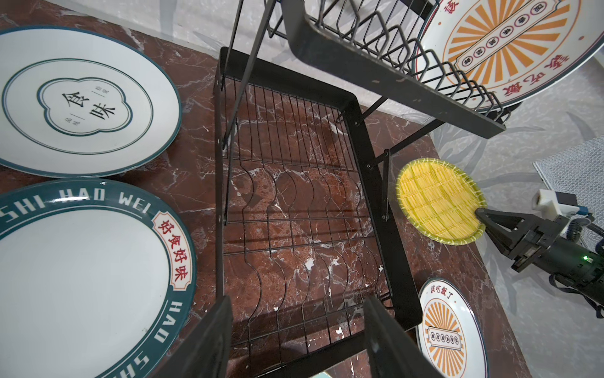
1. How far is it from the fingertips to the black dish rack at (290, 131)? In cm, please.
36.0 centimetres.
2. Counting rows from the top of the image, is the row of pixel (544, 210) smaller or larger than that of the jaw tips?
Smaller.
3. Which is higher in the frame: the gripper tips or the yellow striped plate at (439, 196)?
The yellow striped plate at (439, 196).
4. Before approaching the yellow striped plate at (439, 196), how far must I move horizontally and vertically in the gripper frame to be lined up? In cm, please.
Right 28.6 centimetres, down 12.2 centimetres.
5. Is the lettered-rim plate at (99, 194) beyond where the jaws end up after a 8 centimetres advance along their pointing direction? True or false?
True.
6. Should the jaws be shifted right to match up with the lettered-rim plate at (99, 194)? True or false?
False.
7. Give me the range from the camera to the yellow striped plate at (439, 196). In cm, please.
43.6 centimetres.
